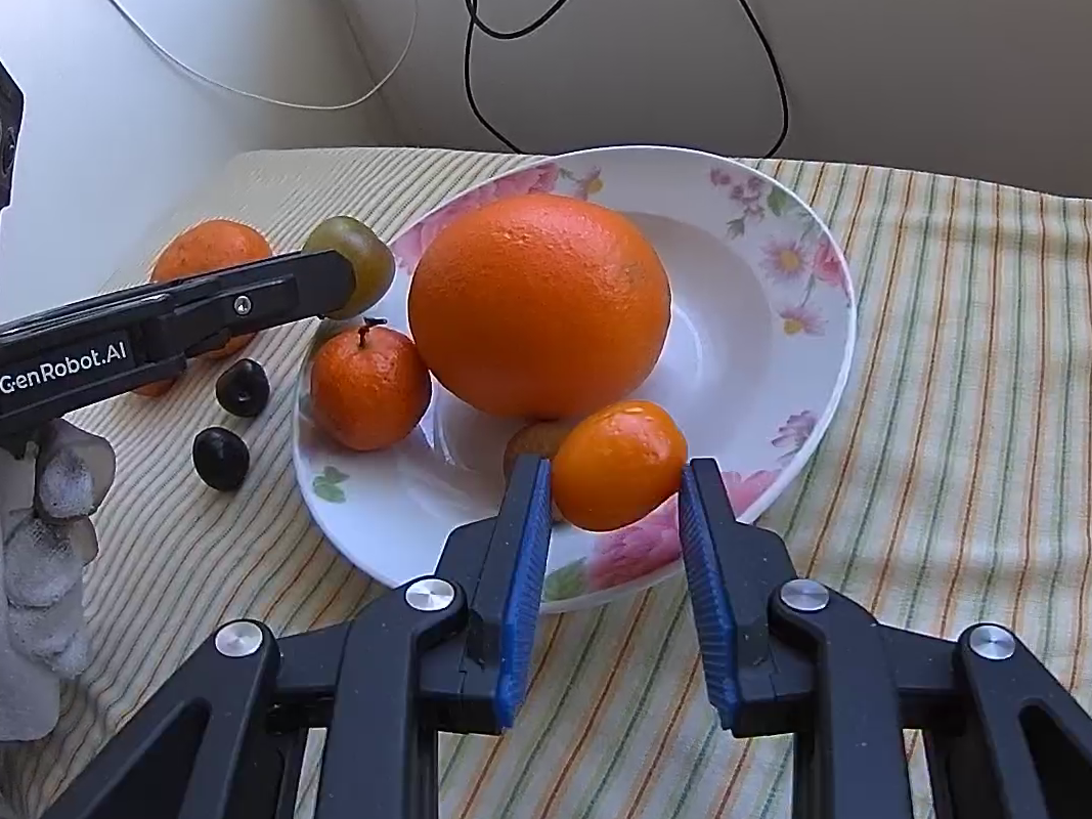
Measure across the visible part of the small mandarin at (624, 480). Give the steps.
Actual size ≈ 2.3 cm
Edge pixels: (583, 418), (647, 515)
Apparent size = √((647 − 583)² + (515 − 418)²) = 116 px
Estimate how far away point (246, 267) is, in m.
0.153
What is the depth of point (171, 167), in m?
0.429
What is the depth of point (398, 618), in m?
0.069
